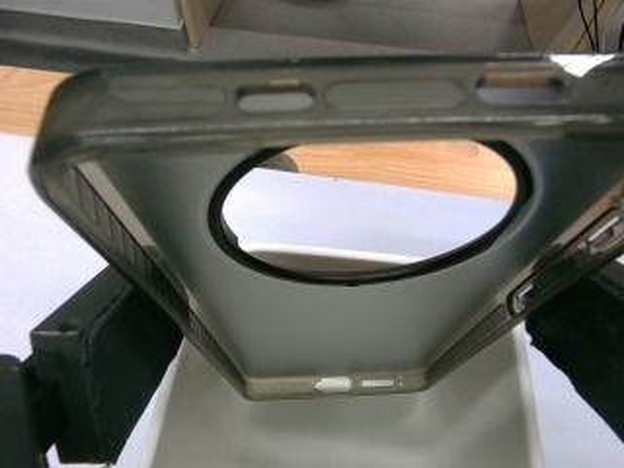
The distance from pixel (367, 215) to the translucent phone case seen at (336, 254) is 131 mm.
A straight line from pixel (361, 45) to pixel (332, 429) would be 1411 mm long.
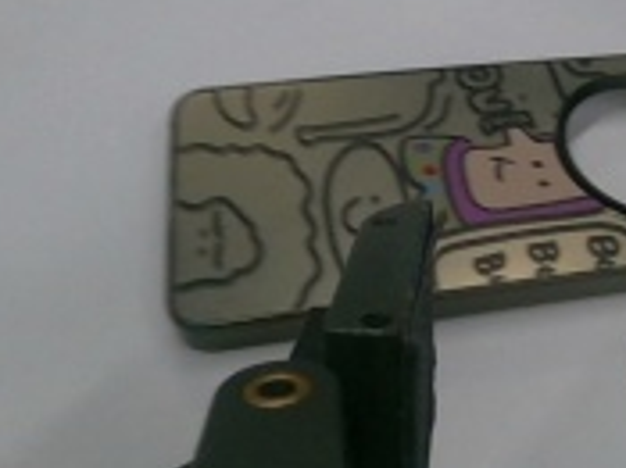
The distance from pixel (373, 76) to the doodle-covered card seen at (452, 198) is 50 mm.
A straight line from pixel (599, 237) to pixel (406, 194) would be 50 mm long.
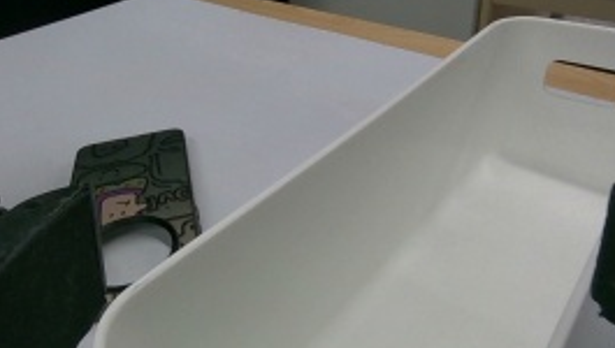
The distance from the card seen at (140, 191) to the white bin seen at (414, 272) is 173 mm.
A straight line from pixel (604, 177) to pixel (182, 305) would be 254 mm long.
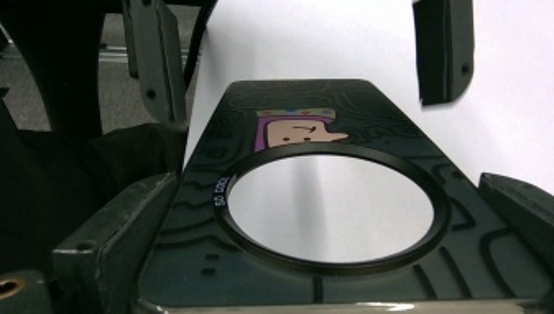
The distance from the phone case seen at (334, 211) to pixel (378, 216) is 30 mm.
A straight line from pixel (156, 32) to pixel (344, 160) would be 178 mm long.
